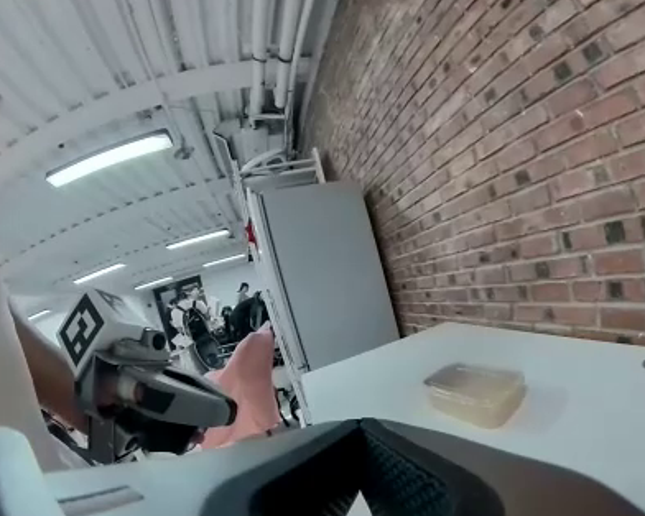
Camera-to-spot at <224, 222> range? Answer in metres. A rough figure will do.
roughly 4.33 meters
Please report the distance between the lens and the spot at <170, 225>. Answer in metres. A rough figure will do.
roughly 4.13 meters
Estimate how far from the lens the spot at <461, 317> is. Answer in metres. A rough figure will do.
roughly 0.80 meters
Find the depth of the spot at <598, 290>. Answer in metres. A rough figure will do.
roughly 0.33 meters
Along the viewing direction, how far away is the spot at <486, 380>? Answer in metres. A rough figure will do.
roughly 0.32 meters
For the log: distance between the spot at <170, 225> and the spot at <486, 380>? Answer in metres. A rough figure will do.
roughly 4.86 meters
The spot at <224, 222> and the spot at <278, 298>: distance? Answer in metres. A rough figure will do.
roughly 3.66 meters
